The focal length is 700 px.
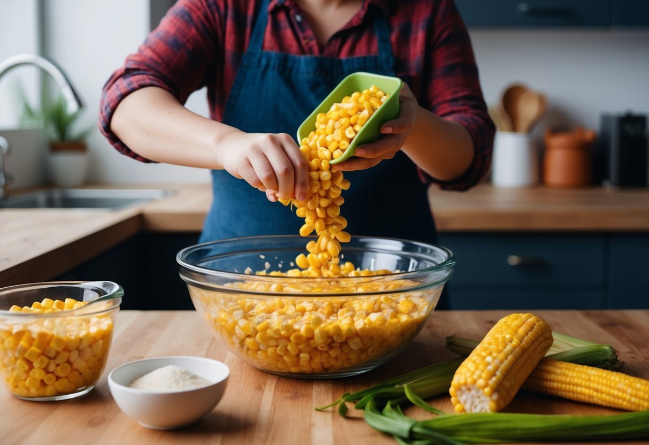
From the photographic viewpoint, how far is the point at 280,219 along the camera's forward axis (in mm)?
1597

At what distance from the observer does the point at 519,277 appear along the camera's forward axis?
2320mm

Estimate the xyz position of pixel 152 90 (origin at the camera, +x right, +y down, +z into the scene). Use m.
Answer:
(-0.34, -0.26, 1.36)

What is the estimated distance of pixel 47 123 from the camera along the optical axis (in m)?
2.94

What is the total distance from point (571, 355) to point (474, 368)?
22cm

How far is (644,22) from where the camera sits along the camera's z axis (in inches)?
105

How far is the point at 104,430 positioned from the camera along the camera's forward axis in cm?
82

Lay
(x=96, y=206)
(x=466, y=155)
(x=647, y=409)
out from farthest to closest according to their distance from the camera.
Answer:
(x=96, y=206) → (x=466, y=155) → (x=647, y=409)

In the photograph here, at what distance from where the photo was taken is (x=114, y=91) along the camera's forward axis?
1387 mm

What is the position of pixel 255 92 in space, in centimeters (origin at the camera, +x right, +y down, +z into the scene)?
(-16, -30, 159)

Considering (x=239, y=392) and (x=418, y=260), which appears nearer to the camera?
(x=239, y=392)

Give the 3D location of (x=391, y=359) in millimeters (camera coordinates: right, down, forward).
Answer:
(103, 209, 1063)

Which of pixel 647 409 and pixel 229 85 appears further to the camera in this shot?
pixel 229 85

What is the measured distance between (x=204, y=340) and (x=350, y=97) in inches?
18.4

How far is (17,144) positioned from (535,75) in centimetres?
217

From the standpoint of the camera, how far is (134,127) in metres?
1.34

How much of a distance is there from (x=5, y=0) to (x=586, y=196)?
245 centimetres

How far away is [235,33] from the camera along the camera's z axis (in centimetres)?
158

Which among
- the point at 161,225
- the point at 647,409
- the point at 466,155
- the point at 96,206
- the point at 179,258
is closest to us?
the point at 647,409

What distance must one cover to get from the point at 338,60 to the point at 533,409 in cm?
96

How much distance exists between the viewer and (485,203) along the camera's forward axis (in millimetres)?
2396

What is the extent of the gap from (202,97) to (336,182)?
207 centimetres

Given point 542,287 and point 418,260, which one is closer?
point 418,260
